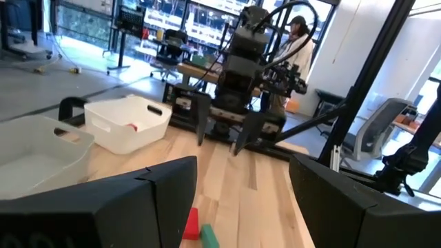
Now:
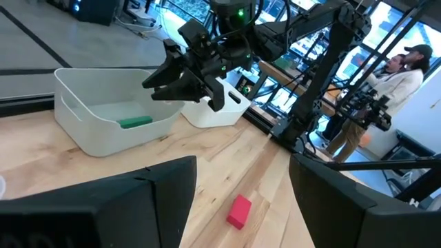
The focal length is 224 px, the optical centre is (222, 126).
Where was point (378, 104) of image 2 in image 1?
[292, 73]
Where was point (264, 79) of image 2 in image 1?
[188, 81]
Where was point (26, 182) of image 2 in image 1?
out of view
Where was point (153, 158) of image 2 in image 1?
hidden
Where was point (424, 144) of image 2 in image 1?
[338, 94]
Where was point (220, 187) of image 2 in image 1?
hidden
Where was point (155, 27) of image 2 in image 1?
[53, 58]
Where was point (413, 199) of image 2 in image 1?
[335, 145]
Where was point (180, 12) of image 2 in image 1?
[80, 35]
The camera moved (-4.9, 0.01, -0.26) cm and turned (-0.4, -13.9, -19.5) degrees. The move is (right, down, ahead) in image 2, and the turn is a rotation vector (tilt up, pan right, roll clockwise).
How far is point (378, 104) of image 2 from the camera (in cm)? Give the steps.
In image 1: (292, 73)
Lens distortion: small
Without the rotation = (292, 73) rotated by (0.4, 13.9, 19.5) degrees = (374, 104)
Shift in x = 374 − 378 = -4 px, too small to triangulate
Depth by eye ≈ 189.1 cm
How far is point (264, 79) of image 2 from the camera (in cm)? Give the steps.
In image 1: (188, 81)
Lens distortion: small
Without the rotation = (188, 81) rotated by (0.4, 13.9, 19.5) degrees = (259, 80)
Shift in x = 259 − 264 = -5 px, too small to triangulate
Depth by eye ≈ 197.0 cm
